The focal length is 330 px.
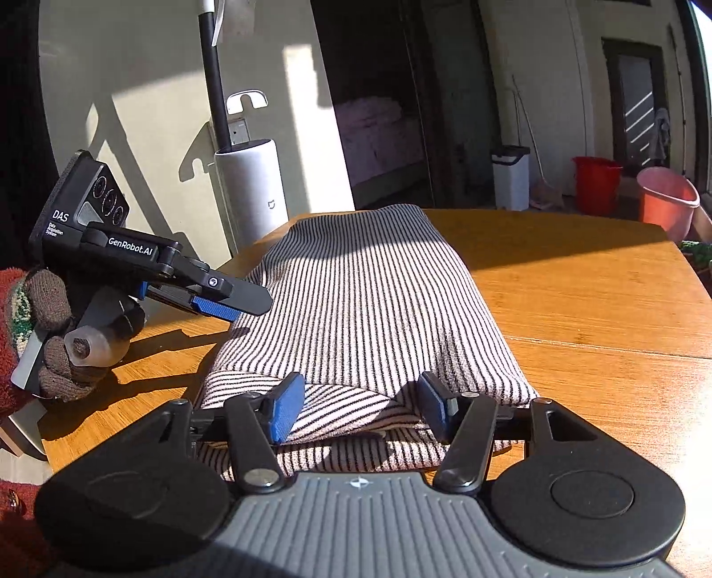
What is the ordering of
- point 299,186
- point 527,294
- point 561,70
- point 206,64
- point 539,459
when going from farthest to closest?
1. point 561,70
2. point 299,186
3. point 206,64
4. point 527,294
5. point 539,459

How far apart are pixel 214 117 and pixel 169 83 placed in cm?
21.0

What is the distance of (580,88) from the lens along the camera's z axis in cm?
145.9

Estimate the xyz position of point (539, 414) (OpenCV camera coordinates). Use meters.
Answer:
(0.049, 0.030, 0.078)

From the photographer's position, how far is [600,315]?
20.3 centimetres

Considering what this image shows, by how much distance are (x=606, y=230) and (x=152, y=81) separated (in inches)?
33.09

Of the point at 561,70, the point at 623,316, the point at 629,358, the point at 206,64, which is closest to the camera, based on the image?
the point at 629,358

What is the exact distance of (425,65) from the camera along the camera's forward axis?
1270mm

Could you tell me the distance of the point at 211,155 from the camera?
2.123 feet

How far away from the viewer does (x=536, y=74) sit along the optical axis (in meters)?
1.588

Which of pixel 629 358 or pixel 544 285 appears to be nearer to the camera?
pixel 629 358

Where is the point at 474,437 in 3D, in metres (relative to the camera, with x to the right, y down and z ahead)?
(0.027, 0.032, 0.071)

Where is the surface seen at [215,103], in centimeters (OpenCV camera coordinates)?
(-25.2, -35.0, 46.7)

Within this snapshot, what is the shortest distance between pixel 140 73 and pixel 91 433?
0.680 m

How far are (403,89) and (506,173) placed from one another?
99.2 centimetres

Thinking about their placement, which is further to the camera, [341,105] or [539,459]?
[341,105]

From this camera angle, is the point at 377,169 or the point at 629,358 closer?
the point at 629,358

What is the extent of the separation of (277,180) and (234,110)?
0.689 feet

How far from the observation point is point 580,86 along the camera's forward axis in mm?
1452

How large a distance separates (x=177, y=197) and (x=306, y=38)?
1.899 ft

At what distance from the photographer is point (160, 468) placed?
52mm

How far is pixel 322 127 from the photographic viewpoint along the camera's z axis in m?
0.852

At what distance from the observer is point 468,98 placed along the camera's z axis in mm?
1846
